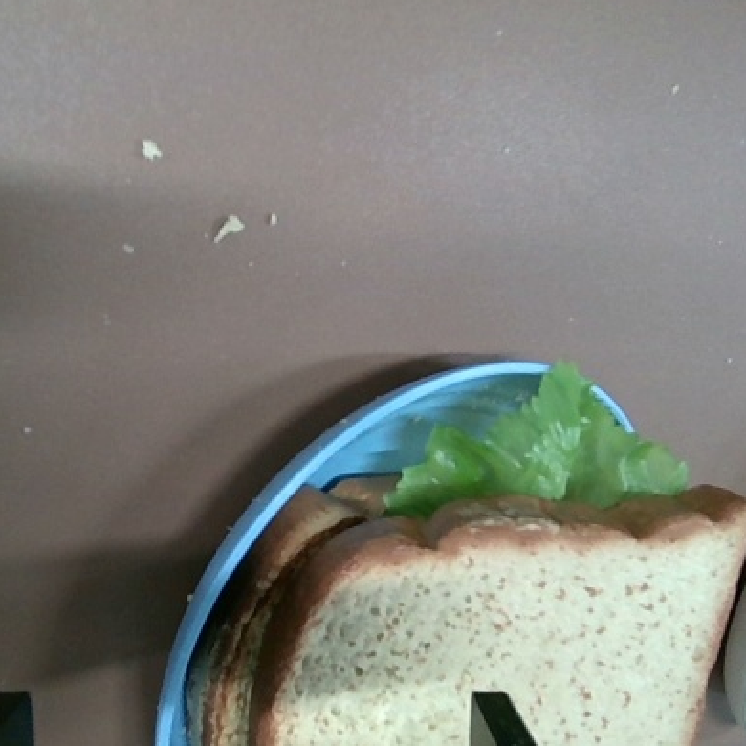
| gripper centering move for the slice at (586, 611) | 9.2 centimeters to the right, 0.5 centimeters up |
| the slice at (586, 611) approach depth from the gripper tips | 4.8 centimeters |
